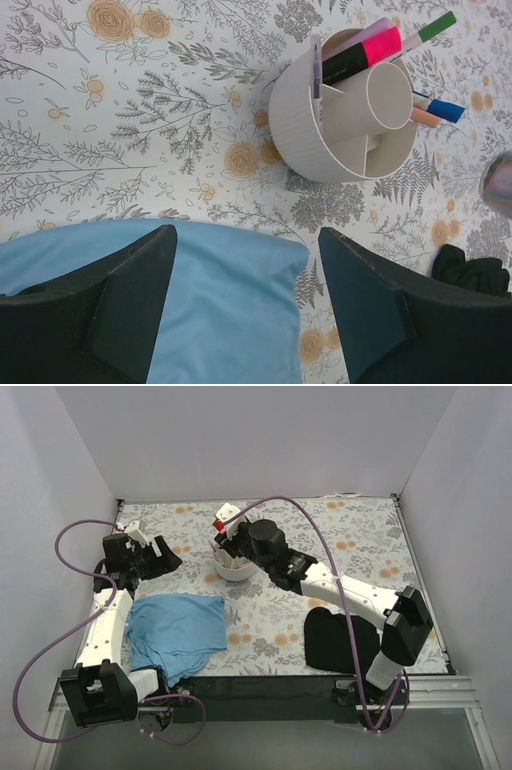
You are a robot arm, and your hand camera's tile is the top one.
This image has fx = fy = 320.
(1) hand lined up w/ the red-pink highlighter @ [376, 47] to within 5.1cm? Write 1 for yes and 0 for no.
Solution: 0
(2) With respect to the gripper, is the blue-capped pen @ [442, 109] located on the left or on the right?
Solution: That's right.
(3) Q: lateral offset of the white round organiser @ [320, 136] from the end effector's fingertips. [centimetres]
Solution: Roughly 6.2cm right.
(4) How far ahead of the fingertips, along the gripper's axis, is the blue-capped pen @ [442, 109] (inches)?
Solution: Estimated 7.4in.
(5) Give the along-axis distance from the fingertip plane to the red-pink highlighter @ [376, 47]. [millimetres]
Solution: Still 204mm.
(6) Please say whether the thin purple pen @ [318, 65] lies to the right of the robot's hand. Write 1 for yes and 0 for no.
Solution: 1
